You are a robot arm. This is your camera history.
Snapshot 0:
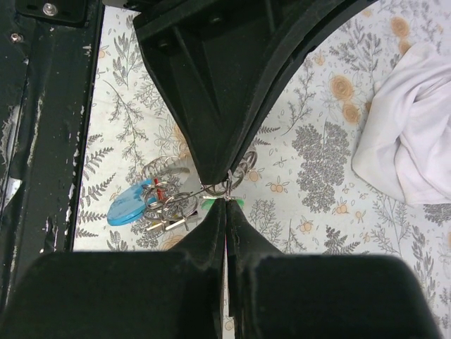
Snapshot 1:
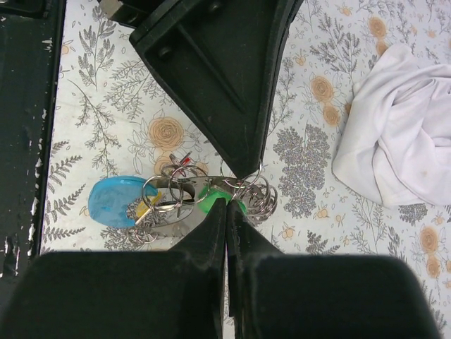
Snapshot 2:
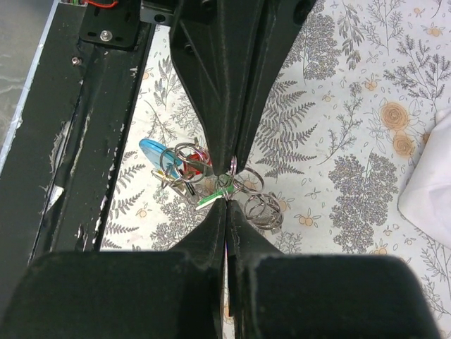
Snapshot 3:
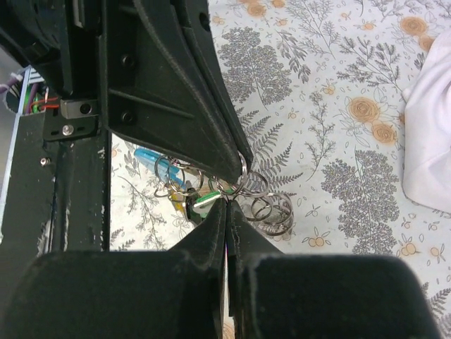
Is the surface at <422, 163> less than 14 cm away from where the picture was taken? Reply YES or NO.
NO
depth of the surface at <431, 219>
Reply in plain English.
Somewhere near 30 cm.
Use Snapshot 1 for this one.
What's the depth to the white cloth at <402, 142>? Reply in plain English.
About 40 cm.
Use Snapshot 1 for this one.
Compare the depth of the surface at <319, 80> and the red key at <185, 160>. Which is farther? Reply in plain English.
The surface at <319, 80> lies farther out.
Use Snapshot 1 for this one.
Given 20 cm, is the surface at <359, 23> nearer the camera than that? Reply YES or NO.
NO
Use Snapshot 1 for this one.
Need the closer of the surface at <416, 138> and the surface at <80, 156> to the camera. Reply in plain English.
The surface at <80, 156> is closer.
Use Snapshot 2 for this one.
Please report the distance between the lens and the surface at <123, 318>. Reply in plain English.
Maybe 3 cm.
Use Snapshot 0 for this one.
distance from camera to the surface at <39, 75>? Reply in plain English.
The surface at <39, 75> sits about 30 cm away.
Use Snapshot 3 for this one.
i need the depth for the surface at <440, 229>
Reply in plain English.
Approximately 29 cm.
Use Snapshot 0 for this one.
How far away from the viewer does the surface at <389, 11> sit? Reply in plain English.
The surface at <389, 11> sits about 46 cm away.
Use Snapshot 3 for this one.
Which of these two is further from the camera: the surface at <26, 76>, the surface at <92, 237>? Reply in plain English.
I'd go with the surface at <26, 76>.
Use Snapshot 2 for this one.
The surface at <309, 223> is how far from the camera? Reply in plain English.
Around 32 cm.
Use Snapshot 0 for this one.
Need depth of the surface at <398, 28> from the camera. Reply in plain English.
I'd estimate 46 cm.
